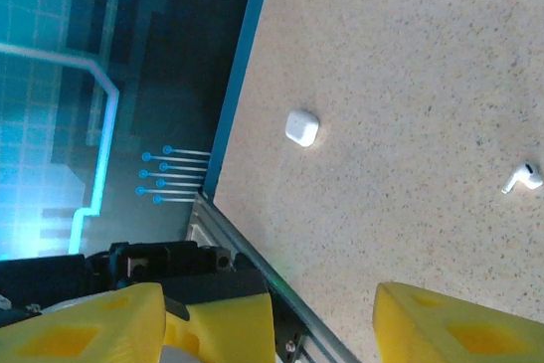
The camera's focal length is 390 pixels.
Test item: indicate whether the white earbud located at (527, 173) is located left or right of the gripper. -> Right
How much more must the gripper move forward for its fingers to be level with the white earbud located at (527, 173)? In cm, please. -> 20.5 cm
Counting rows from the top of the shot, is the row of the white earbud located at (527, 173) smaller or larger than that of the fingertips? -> Smaller
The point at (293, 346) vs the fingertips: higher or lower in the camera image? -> Lower
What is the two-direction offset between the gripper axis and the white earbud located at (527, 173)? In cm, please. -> Right by 21.1 cm / down by 7.7 cm
